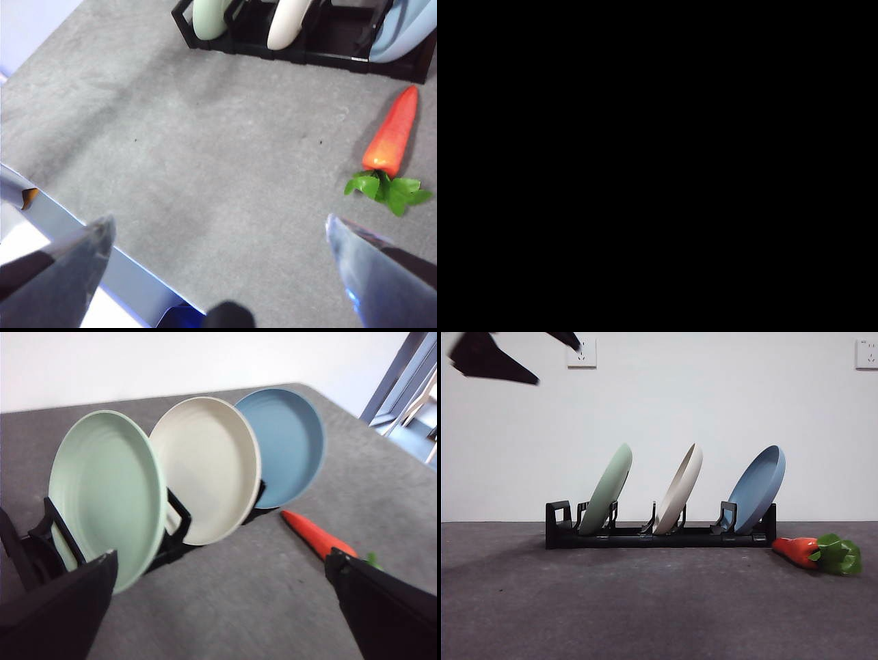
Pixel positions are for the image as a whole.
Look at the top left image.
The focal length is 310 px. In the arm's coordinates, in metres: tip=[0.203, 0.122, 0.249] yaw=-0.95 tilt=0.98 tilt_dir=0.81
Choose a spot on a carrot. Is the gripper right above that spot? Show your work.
Carrot: at (393, 136)
Where the gripper would land: (284, 309)
Offset right in the picture ≈ 0.144 m
Offset up in the picture ≈ 0.169 m
Picture right, in the arm's axes = (cos(yaw), sin(yaw)) = (cos(-0.95), sin(-0.95)) = (0.582, -0.813)
Picture up, in the arm's axes = (-sin(yaw), cos(yaw)) = (0.813, 0.582)
Move = offset right × picture right + offset up × picture up = 0.144 × (0.582, -0.813) + 0.169 × (0.813, 0.582) = (0.221, -0.019) m
New position = tip + move = (0.203, 0.122) + (0.221, -0.019) = (0.424, 0.103) m
Distance to move = √(0.221² + (-0.019)²) = 0.222 m
Lined up (within 0.02 m)? 0.222 ≥ 0.02, so no
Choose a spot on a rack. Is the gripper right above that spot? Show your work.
Rack: at (307, 48)
Where the gripper would land: (284, 309)
Offset right in the picture ≈ 0.077 m
Offset up in the picture ≈ 0.362 m
Picture right, in the arm's axes = (cos(yaw), sin(yaw)) = (cos(-0.95), sin(-0.95)) = (0.582, -0.813)
Picture up, in the arm's axes = (-sin(yaw), cos(yaw)) = (0.813, 0.582)
Move = offset right × picture right + offset up × picture up = 0.077 × (0.582, -0.813) + 0.362 × (0.813, 0.582) = (0.339, 0.148) m
New position = tip + move = (0.203, 0.122) + (0.339, 0.148) = (0.542, 0.270) m
Distance to move = √(0.339² + 0.148²) = 0.370 m
Lined up (within 0.02 m)? 0.370 ≥ 0.02, so no
